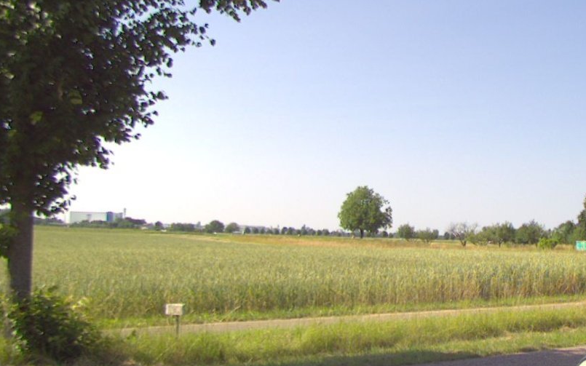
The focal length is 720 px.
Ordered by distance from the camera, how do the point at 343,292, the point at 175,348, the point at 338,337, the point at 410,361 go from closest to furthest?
the point at 410,361 → the point at 175,348 → the point at 338,337 → the point at 343,292

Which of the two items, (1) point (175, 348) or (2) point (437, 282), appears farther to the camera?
(2) point (437, 282)

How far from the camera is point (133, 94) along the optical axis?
9547mm

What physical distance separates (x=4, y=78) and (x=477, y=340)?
8412 millimetres

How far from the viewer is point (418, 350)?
410 inches

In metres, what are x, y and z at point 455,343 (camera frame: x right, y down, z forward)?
(2.51, 2.40, 10.88)

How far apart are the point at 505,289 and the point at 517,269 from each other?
1.17m

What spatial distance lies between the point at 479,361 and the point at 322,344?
2942 millimetres

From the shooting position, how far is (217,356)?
1058 centimetres

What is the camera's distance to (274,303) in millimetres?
17233

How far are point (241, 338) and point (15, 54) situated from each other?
5191 mm

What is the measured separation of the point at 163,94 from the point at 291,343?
13.5ft

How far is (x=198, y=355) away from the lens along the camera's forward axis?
10555 millimetres

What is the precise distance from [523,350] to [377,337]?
2.60 metres

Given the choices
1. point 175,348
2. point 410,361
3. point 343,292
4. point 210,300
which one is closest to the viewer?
point 410,361

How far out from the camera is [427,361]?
9.59 metres

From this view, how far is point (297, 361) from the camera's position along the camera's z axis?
31.4 feet

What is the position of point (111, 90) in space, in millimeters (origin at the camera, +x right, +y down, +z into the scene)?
(-2136, -1053, 9535)

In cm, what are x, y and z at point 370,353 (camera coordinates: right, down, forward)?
(115, 243, 1057)

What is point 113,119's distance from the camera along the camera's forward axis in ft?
33.0

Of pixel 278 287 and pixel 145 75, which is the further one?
pixel 278 287

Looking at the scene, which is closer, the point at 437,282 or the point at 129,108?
the point at 129,108

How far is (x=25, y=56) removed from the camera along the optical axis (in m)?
8.43
